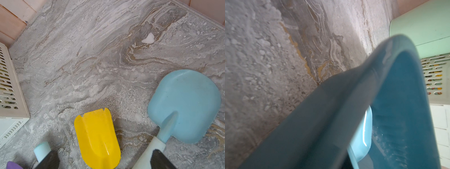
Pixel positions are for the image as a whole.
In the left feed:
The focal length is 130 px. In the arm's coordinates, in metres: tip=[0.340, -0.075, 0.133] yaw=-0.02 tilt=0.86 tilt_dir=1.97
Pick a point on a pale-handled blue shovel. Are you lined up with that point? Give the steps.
Pale-handled blue shovel: at (188, 105)
Spot straight below the gripper: (141, 142)
Offset right in the picture: about 0.067 m
Offset up in the picture: about 0.047 m
Picture right, in the arm's axes = (cos(yaw), sin(yaw)) = (cos(-0.02), sin(-0.02)) = (1.000, -0.020)
Picture up, in the arm's axes = (-sin(yaw), cos(yaw)) = (0.020, 1.000)
Move = offset right * picture right + offset up * picture up = 0.067 * (1.000, -0.020) + 0.047 * (0.020, 1.000) = (0.068, 0.046) m
New position = tip + move = (0.340, -0.075) + (0.068, 0.046) = (0.408, -0.029) m
Distance to move = sqrt(0.068^2 + 0.046^2) = 0.082 m
Lined up (within 0.02 m)? 0.082 >= 0.02, so no
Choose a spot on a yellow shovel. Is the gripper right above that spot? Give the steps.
Yellow shovel: at (98, 140)
Spot straight below the gripper: (141, 142)
Offset right in the picture: about -0.071 m
Offset up in the picture: about 0.001 m
Picture right, in the arm's axes = (cos(yaw), sin(yaw)) = (cos(-0.02), sin(-0.02)) = (1.000, -0.020)
Picture up, in the arm's axes = (-sin(yaw), cos(yaw)) = (0.020, 1.000)
Move = offset right * picture right + offset up * picture up = -0.071 * (1.000, -0.020) + 0.001 * (0.020, 1.000) = (-0.071, 0.002) m
New position = tip + move = (0.340, -0.075) + (-0.071, 0.002) = (0.269, -0.073) m
Distance to move = sqrt((-0.071)^2 + 0.002^2) = 0.071 m
Lined up (within 0.02 m)? 0.071 >= 0.02, so no
